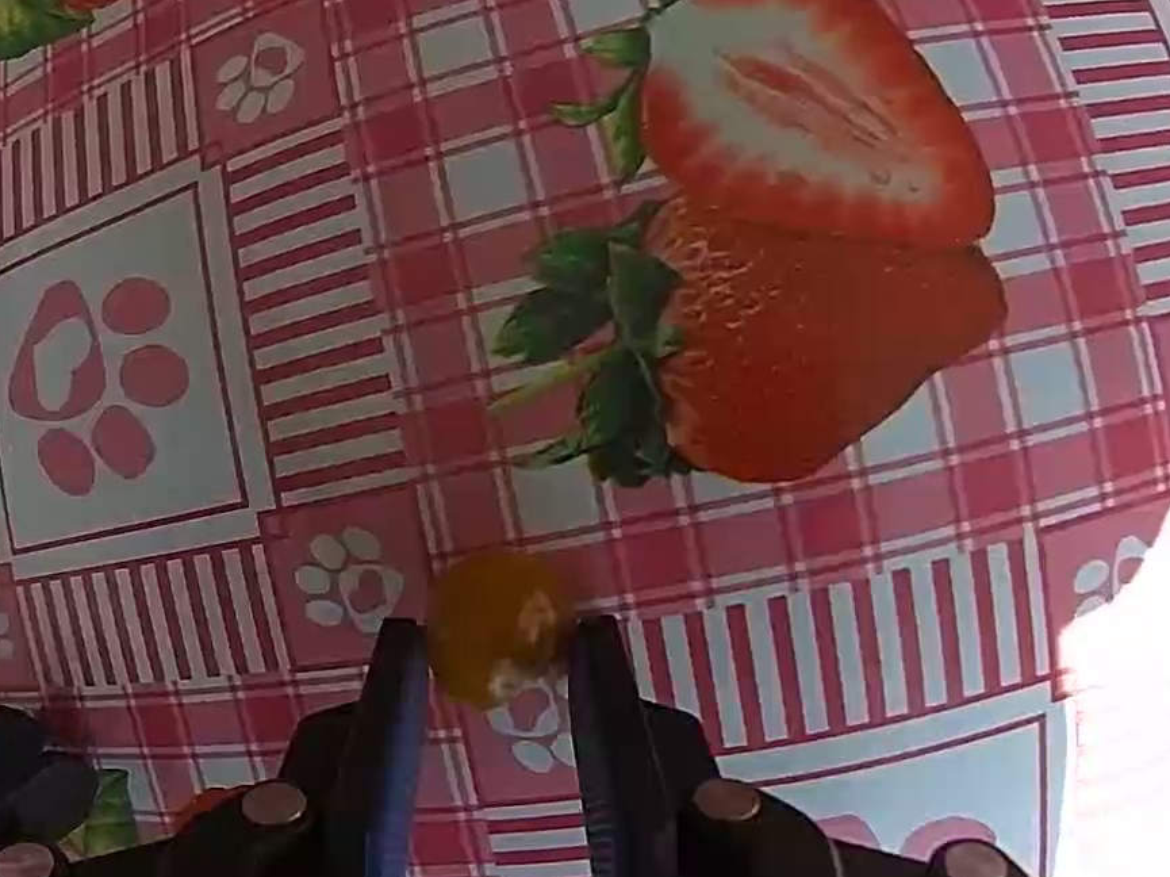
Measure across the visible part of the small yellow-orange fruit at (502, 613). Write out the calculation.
Real size ≈ 2.5 cm
Opposite edges: (502, 547), (502, 707)
Size in the image = 707 - 547 = 160 px
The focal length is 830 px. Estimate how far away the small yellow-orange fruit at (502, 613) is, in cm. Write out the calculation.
Depth = focal length * real size / size in the image = 830 * 2.5 / 160 = 13.0 cm
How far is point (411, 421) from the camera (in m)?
0.14
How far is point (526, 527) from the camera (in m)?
0.13
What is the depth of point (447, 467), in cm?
13.4
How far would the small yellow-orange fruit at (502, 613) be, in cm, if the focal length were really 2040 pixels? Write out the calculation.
Depth = focal length * real size / size in the image = 2040 * 2.5 / 160 = 31.9 cm
